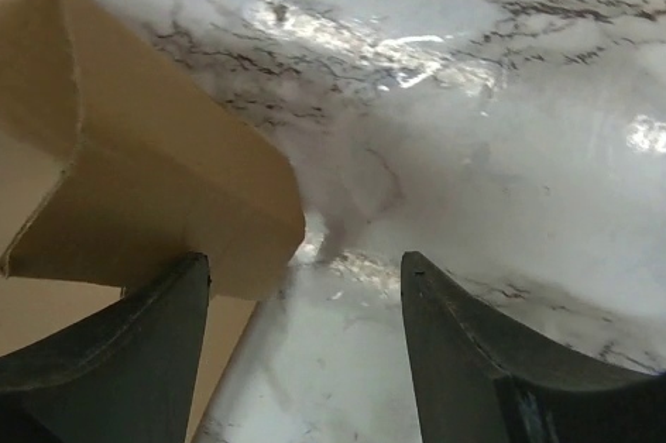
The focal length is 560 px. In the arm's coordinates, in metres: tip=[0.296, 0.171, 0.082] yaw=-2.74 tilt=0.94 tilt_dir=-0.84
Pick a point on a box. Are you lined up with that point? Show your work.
Box: pixel (19, 191)
Going straight down, the gripper lands at: (382, 241)
Offset right in the image ≈ -0.198 m
Offset up in the image ≈ 0.021 m
Image right, in the arm's axes = (cos(yaw), sin(yaw)) = (cos(-2.74), sin(-2.74)) = (-0.920, -0.391)
Image up, in the arm's axes = (-sin(yaw), cos(yaw)) = (0.391, -0.920)
Move = offset right × image right + offset up × image up = -0.198 × (-0.920, -0.391) + 0.021 × (0.391, -0.920) = (0.190, 0.058) m
Target = tip + move = (0.296, 0.171) + (0.190, 0.058) = (0.486, 0.229) m
Distance to move = √(0.190² + 0.058²) = 0.199 m
Lined up (within 0.02 m)? 0.199 ≥ 0.02, so no
